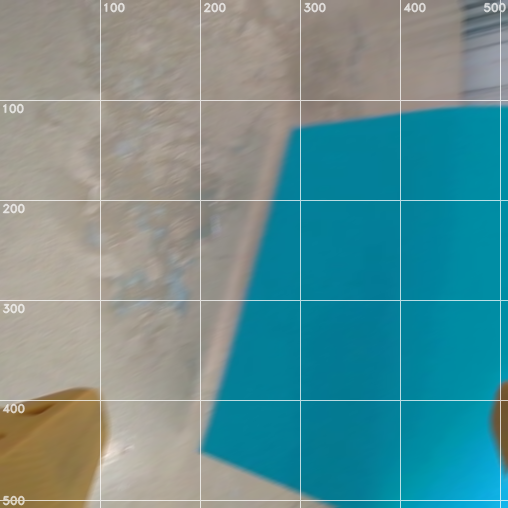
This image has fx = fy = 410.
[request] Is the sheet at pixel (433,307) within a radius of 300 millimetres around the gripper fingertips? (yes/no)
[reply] Yes
